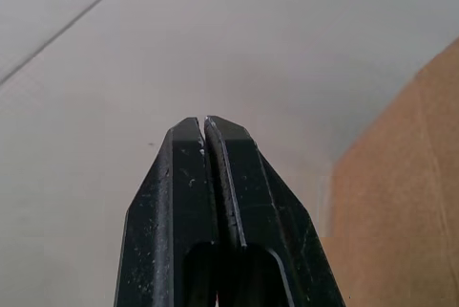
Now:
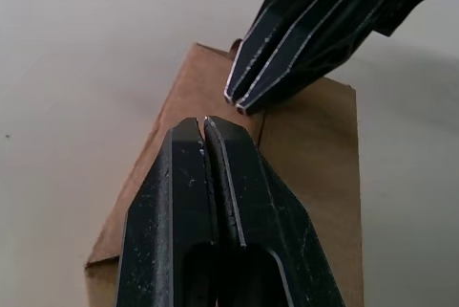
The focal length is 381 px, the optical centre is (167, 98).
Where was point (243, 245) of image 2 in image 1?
on the gripper
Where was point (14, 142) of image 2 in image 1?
hidden
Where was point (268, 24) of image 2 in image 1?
moved
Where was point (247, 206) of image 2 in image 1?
on the gripper
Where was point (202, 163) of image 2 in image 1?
on the gripper
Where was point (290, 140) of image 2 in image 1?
out of view
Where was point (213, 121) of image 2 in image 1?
on the gripper
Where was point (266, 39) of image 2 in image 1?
moved
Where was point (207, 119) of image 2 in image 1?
on the gripper
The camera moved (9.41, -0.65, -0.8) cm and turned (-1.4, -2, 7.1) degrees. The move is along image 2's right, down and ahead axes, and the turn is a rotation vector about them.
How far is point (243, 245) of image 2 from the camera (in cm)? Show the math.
Same point in image 1: it moves with the camera, so can't triangulate
Estimated depth ~ 5.6 cm
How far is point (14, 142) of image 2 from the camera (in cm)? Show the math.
Same point in image 1: hidden, so can't triangulate
Estimated depth ~ 18.7 cm
